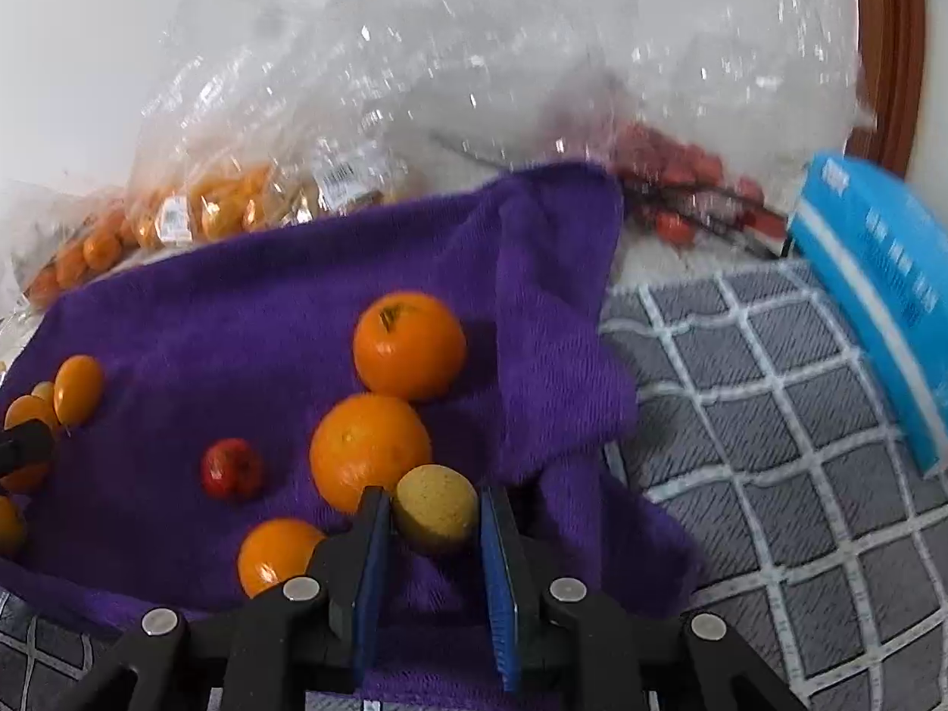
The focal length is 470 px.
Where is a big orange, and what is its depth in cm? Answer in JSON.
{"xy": [372, 437], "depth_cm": 13.8}
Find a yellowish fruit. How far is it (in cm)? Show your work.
Position in the image: (435, 505)
Edge pixels: (435, 464), (435, 553)
Size in the image = 553 - 464 = 89 px
True size ≈ 2.3 cm
Depth = focal length * true size / size in the image = 470 * 2.3 / 89 = 12.1 cm
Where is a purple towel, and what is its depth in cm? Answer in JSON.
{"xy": [229, 338], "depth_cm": 23.5}
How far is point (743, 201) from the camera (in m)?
0.22
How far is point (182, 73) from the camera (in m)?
0.26
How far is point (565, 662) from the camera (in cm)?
6.4
